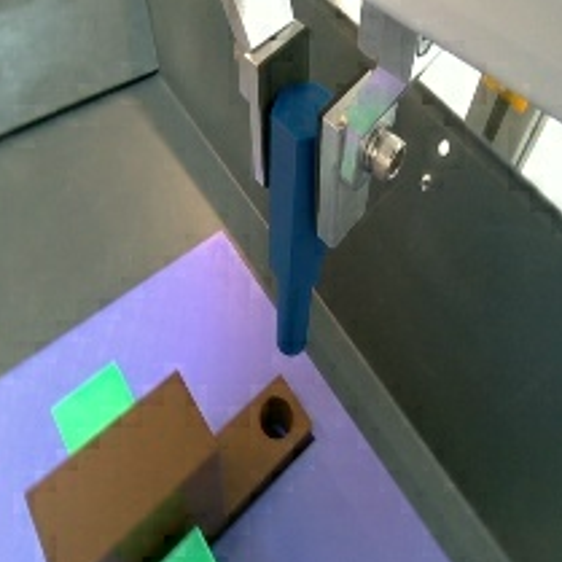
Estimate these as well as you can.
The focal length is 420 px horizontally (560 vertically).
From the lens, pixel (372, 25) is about eleven centimetres away.
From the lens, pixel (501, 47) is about six centimetres away.
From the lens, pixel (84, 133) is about forty-two centimetres away.
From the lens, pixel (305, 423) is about twenty-three centimetres away.
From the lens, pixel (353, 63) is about twenty-eight centimetres away.
